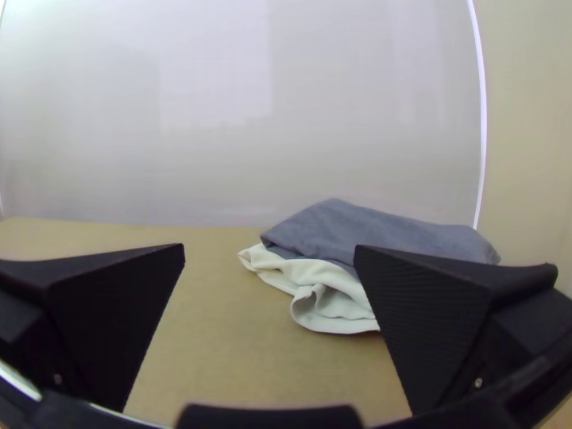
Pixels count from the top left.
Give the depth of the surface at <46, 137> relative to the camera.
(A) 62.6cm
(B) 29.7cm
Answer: A
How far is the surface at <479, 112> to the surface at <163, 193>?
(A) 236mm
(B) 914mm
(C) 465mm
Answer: B
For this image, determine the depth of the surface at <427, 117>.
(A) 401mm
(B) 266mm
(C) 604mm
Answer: C
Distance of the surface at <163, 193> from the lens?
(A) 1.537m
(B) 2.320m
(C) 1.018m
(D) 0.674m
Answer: D
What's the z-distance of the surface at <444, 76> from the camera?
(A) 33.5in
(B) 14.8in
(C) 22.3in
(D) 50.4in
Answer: C
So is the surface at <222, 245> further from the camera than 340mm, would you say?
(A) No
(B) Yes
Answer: B
